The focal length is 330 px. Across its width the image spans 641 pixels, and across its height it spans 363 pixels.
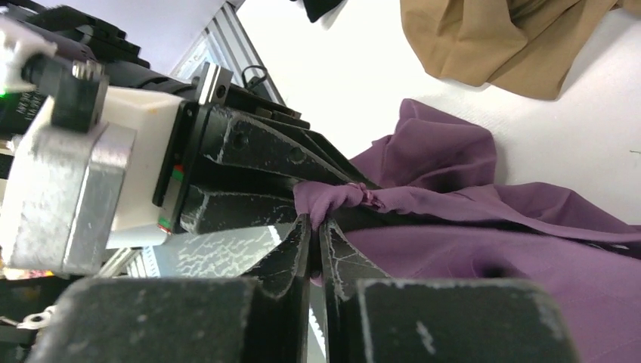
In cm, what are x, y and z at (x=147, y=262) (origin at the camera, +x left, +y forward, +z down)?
(40.4, 76.3, 18.8)

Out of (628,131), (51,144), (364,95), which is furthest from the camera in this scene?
(364,95)

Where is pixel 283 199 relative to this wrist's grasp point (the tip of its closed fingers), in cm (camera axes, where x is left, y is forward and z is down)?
(1.7, 1.9, -0.8)

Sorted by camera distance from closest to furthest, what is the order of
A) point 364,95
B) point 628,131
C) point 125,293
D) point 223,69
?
point 125,293 → point 223,69 → point 628,131 → point 364,95

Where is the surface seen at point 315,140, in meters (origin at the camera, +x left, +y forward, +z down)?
(0.002, 0.212, -0.027)

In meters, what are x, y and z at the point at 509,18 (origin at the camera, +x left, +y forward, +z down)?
(-0.193, 0.327, -0.166)

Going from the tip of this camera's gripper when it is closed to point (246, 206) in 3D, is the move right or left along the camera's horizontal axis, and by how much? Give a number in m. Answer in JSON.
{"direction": "left", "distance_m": 0.033}

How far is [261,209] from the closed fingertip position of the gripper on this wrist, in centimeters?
3.0

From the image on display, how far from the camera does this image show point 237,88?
166 millimetres

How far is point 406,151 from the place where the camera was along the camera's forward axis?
0.348 metres

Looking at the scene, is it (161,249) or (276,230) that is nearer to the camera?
(276,230)

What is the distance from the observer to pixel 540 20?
1.080 ft

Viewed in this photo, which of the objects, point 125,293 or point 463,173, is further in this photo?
point 463,173

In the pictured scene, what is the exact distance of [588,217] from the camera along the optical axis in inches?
12.04

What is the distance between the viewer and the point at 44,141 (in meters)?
0.089

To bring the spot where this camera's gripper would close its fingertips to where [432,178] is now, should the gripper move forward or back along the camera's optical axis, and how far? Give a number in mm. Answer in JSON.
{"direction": "forward", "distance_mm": 200}

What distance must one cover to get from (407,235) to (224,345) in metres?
0.177

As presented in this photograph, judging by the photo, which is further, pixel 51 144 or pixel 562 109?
pixel 562 109

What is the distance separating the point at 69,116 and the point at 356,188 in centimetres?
12.3

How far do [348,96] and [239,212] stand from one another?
38.4 centimetres

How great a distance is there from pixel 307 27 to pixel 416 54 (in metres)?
0.222

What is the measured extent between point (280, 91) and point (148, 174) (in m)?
0.469

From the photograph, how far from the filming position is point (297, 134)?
0.627 ft

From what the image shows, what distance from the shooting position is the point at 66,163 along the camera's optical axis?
90mm

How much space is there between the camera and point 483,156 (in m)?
0.355

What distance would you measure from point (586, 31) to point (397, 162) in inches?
8.39

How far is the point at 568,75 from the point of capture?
0.347 meters
